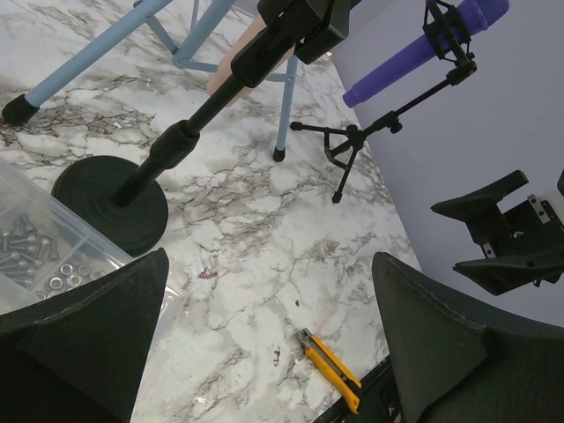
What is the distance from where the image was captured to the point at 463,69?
507 mm

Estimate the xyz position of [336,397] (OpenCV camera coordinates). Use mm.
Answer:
(70, 246, 467)

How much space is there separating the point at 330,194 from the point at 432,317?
57.5 centimetres

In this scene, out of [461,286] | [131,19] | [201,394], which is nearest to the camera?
[131,19]

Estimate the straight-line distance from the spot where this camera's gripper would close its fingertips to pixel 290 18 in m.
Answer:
0.112

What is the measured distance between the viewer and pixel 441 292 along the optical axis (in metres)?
0.097

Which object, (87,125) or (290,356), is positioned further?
(290,356)

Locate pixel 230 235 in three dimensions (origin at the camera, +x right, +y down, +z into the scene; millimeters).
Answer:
(-70, 26, 446)

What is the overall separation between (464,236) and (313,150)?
423 mm

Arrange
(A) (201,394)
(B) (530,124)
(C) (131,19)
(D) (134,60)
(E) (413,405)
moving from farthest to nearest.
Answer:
(B) (530,124)
(D) (134,60)
(A) (201,394)
(C) (131,19)
(E) (413,405)

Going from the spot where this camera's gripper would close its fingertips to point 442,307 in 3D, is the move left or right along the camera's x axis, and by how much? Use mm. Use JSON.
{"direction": "right", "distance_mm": 46}

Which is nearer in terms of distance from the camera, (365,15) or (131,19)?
(131,19)

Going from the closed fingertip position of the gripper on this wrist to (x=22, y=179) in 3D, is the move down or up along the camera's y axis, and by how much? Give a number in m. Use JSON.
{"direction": "up", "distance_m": 0.047}

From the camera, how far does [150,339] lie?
0.430 ft

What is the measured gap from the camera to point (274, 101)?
0.644m

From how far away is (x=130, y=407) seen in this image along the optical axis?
0.376ft

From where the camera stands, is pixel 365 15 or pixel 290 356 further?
pixel 365 15

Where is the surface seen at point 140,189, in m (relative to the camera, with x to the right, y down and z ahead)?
(-0.132, -0.024, 0.316)

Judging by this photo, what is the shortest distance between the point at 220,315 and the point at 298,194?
0.860 ft

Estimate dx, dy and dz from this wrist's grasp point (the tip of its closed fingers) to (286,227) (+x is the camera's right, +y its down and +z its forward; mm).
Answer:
(10, -1, 381)

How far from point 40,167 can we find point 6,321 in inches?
11.79

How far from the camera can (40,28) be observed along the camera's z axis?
369mm

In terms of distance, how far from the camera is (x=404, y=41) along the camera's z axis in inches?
33.01

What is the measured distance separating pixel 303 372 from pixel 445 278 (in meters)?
0.540

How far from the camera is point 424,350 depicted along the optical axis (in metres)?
0.095

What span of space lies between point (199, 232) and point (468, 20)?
42.4 cm

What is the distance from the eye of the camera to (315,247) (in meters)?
0.562
